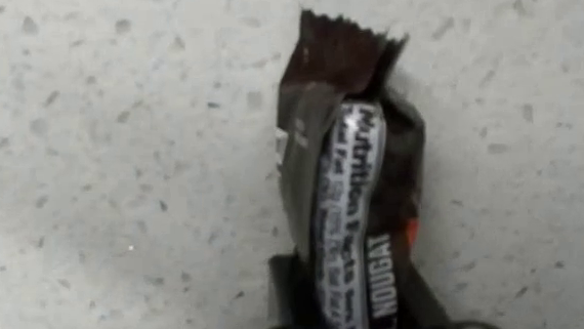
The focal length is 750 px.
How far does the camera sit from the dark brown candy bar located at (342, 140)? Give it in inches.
Close to 5.1 in.
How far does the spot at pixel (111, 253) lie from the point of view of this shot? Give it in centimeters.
Somewhere near 17.3 cm.
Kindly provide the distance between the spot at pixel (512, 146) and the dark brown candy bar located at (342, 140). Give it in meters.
approx 0.052 m
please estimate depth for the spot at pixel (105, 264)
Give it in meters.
It's about 0.173 m away.
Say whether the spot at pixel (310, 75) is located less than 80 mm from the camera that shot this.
No
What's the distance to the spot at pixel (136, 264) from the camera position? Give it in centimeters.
It's about 17.4 cm away.
